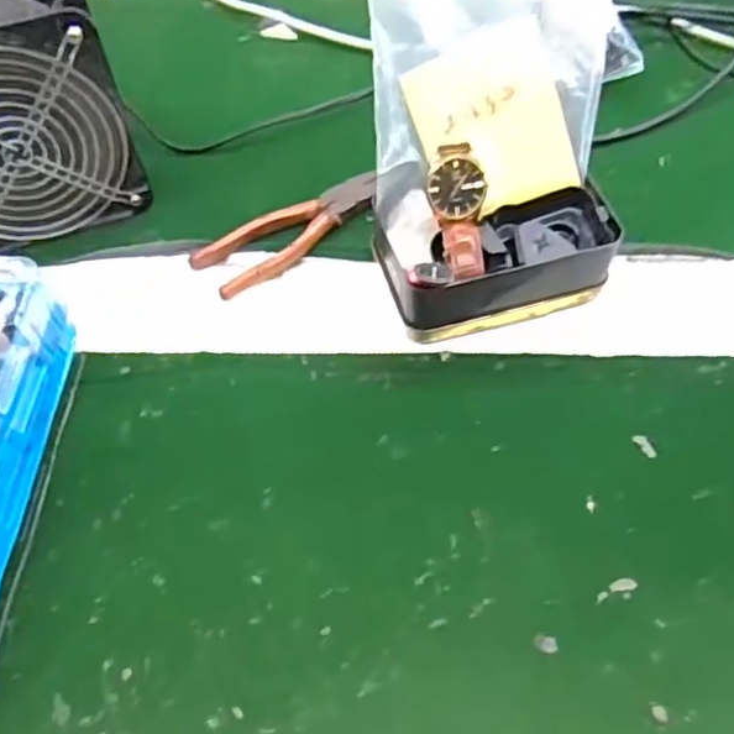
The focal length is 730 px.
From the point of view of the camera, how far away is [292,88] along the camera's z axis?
63.7cm

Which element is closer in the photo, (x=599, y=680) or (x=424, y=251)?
(x=599, y=680)

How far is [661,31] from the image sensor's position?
0.681 meters

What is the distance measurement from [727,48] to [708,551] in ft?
1.455

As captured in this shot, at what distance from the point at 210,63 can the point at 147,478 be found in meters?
0.419

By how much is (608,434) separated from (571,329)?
101 millimetres

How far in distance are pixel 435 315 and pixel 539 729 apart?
0.247 m

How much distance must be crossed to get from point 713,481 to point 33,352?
39.6 cm

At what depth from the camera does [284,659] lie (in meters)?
0.363

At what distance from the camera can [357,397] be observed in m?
0.457

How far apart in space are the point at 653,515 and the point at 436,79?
0.287 metres

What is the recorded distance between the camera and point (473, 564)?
391 millimetres

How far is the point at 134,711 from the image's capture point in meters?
0.348

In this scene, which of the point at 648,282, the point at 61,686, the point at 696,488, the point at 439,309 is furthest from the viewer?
the point at 648,282

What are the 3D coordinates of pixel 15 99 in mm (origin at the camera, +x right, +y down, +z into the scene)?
(-219, -163, 469)

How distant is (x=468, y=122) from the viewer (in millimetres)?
472

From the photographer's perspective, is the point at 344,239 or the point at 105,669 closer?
the point at 105,669

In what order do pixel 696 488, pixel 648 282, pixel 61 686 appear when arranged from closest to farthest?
pixel 61 686, pixel 696 488, pixel 648 282

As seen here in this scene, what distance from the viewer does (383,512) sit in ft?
1.351

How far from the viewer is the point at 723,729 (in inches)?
13.44

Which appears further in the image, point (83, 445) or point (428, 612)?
point (83, 445)

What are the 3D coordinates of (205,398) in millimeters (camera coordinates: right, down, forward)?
(-103, 22, 460)

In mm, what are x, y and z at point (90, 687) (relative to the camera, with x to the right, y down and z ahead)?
(-143, 166, 354)
